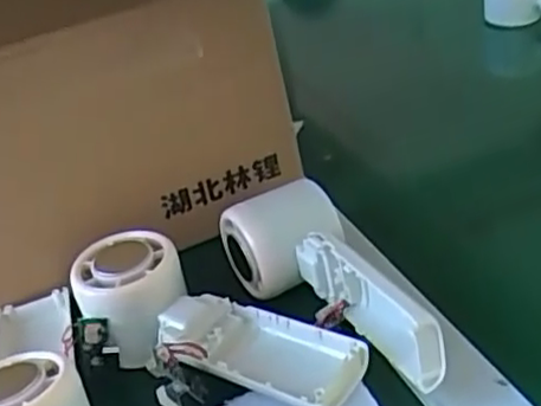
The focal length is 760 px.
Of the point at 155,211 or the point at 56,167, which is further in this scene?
the point at 155,211

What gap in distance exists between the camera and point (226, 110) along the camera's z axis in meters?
0.460

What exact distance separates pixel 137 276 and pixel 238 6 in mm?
163

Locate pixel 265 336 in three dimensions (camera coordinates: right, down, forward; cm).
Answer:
(-0.2, 6.8, 39.0)

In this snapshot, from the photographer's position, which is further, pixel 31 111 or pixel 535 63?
pixel 535 63

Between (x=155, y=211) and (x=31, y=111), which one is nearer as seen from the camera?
(x=31, y=111)

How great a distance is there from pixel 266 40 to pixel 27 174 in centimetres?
15.9

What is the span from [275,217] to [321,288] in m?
0.053

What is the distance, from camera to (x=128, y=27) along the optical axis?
0.402 m

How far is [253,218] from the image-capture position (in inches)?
17.25

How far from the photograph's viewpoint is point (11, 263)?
0.448 metres

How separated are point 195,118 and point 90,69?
75 millimetres

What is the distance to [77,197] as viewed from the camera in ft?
1.450

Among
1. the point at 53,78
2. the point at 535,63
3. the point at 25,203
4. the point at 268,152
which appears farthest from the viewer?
the point at 535,63

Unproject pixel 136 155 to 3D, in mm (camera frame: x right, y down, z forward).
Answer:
(-76, -27, 439)

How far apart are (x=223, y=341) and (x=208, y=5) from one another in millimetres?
182

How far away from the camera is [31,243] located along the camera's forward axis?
1.461ft

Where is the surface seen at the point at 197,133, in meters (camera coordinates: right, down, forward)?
(-0.043, -0.041, 0.452)

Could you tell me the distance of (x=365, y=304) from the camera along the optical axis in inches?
15.81

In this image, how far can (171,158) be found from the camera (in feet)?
1.484

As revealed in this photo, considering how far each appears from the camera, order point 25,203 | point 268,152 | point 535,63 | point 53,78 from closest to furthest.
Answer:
1. point 53,78
2. point 25,203
3. point 268,152
4. point 535,63

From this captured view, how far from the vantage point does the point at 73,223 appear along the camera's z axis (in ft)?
1.474
